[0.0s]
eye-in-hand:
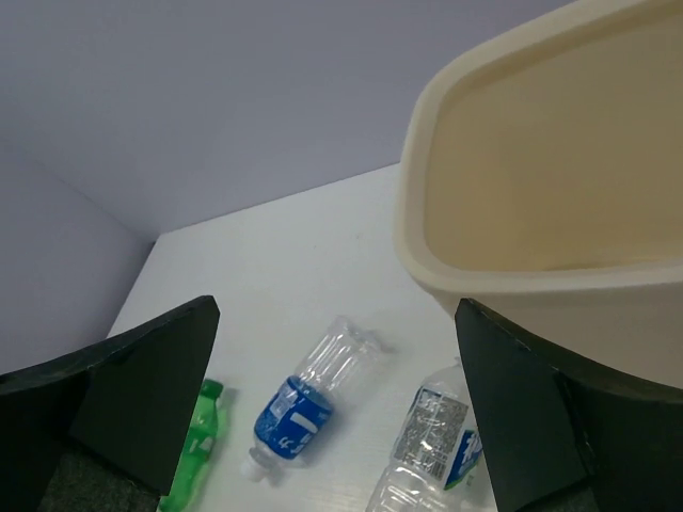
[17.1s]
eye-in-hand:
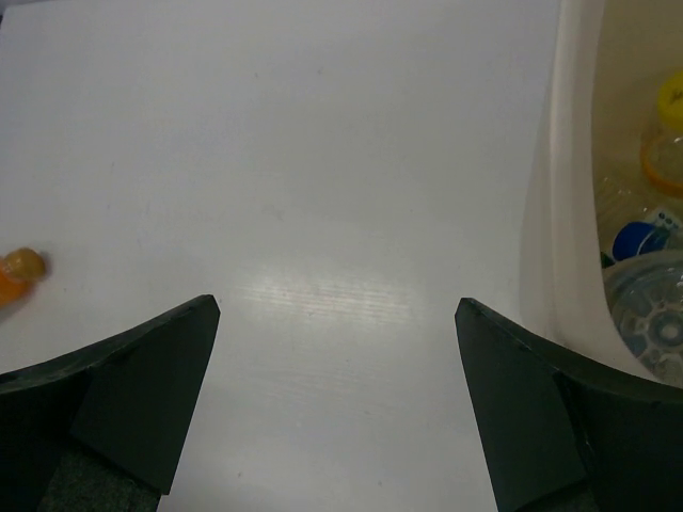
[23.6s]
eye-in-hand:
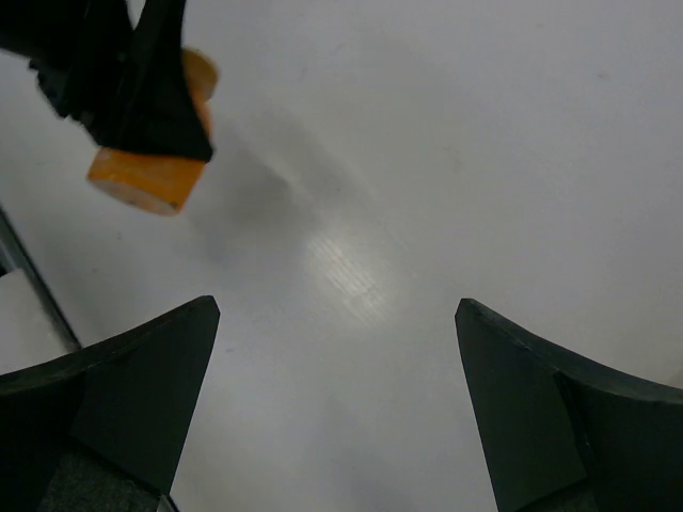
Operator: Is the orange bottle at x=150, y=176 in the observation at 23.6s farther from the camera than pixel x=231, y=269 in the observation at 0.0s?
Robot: no
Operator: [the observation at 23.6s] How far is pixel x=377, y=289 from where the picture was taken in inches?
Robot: 14.7
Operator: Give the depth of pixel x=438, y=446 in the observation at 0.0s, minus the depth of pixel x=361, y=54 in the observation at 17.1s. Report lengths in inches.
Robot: -4.2
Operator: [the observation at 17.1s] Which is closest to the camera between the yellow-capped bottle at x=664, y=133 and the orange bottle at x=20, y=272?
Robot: yellow-capped bottle
